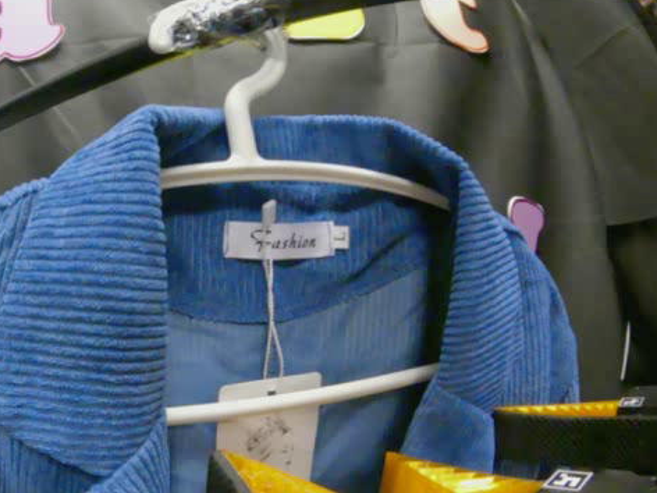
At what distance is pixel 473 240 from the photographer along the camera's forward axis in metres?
0.166

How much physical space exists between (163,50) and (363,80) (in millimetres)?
572

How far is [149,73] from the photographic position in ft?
1.875

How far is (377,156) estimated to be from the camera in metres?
0.177

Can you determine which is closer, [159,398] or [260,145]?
[159,398]

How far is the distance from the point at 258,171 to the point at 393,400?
11.5 centimetres

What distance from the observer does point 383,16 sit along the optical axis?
28.14 inches

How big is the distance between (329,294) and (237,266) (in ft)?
0.126

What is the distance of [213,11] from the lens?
0.503 ft

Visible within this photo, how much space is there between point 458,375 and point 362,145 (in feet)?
0.341

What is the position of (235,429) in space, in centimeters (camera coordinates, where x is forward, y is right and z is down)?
(14.6, -2.8, 7.4)

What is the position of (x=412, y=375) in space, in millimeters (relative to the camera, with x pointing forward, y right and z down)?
(175, 39, 56)

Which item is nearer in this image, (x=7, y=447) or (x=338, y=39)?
(x=7, y=447)

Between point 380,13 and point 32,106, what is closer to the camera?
point 32,106

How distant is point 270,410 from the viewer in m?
0.150

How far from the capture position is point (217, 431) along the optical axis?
14.3 cm

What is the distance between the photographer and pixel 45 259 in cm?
10.0

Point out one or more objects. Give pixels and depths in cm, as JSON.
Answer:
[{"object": "paper tag", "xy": [267, 439], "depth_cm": 15.0}]
